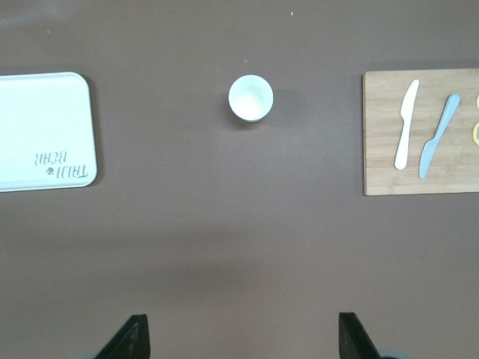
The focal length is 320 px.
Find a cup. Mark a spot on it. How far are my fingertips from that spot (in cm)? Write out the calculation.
Where the fingertips would meet: at (243, 319), depth ≈ 16.4 cm
Cup: at (250, 98), depth ≈ 55.8 cm
Forward = object depth - fingertip depth = 55.8 - 16.4 = 39.4 cm
Right of the fingertips ≈ -1.4 cm
Down from the fingertips ≈ -23.9 cm
Straight-line distance = sqrt(forward^2 + right^2 + down^2) = sqrt(39.4^2 + (-1.4)^2 + (-23.9)^2) = 46.1 cm
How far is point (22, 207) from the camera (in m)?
0.64
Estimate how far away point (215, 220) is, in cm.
65.0
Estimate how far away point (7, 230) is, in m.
0.65
